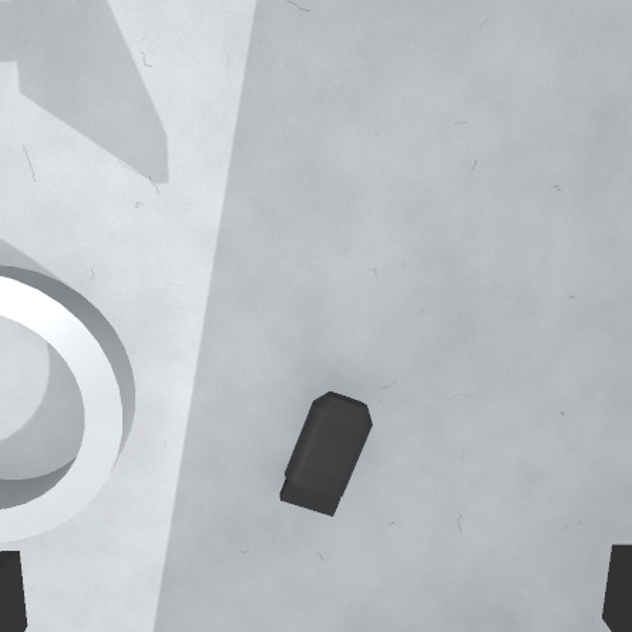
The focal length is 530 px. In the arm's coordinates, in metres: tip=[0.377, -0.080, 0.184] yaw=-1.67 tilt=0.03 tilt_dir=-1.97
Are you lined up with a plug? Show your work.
Plug: pixel (326, 453)
Spot straight below the gripper: (276, 382)
Gap right in the picture ≈ 0.020 m
Gap up in the picture ≈ -0.026 m
Picture right, in the arm's axes = (cos(yaw), sin(yaw)) = (cos(-1.67), sin(-1.67)) = (-0.099, -0.995)
Picture up, in the arm's axes = (-sin(yaw), cos(yaw)) = (0.995, -0.099)
Move = gap right × picture right + gap up × picture up = 0.020 × (-0.099, -0.995) + (-0.026) × (0.995, -0.099) = (-0.028, -0.017) m
Goal = tip + move = (0.377, -0.080) + (-0.028, -0.017) = (0.349, -0.097) m
Distance to move = √((-0.028)² + (-0.017)²) = 0.033 m
Lined up (within 0.02 m)? 0.033 ≥ 0.02, so no
